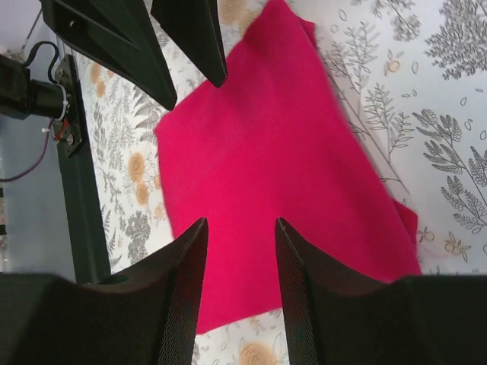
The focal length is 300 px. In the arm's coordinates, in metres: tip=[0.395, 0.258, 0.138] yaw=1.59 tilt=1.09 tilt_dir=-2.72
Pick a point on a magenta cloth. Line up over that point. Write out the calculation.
Magenta cloth: pixel (261, 148)
Where the gripper would land: (322, 219)
Error right in the picture ≈ -0.054 m
Error up in the picture ≈ 0.062 m
Picture right, in the arm's axes = (cos(yaw), sin(yaw)) = (cos(1.59), sin(1.59)) = (-0.019, 1.000)
Picture up, in the arm's axes = (-sin(yaw), cos(yaw)) = (-1.000, -0.019)
Move = error right × picture right + error up × picture up = -0.054 × (-0.019, 1.000) + 0.062 × (-1.000, -0.019) = (-0.061, -0.055) m
New position = tip + move = (0.395, 0.258) + (-0.061, -0.055) = (0.334, 0.203) m
Distance to move = √((-0.061)² + (-0.055)²) = 0.082 m
Lined up already (within 0.02 m)? 0.082 ≥ 0.02, so no
